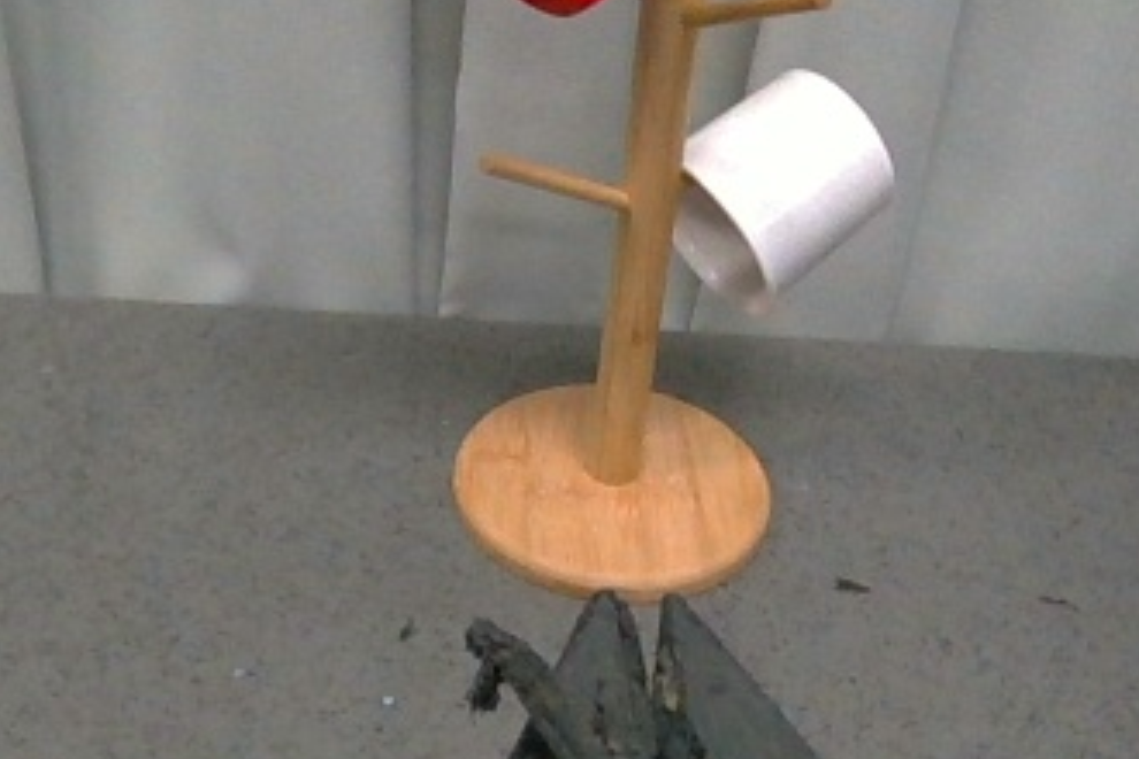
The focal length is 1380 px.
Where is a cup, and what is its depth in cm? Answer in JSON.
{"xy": [788, 174], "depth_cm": 48.8}
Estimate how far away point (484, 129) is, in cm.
61.1
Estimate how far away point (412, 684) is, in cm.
47.9
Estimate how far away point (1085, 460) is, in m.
0.62
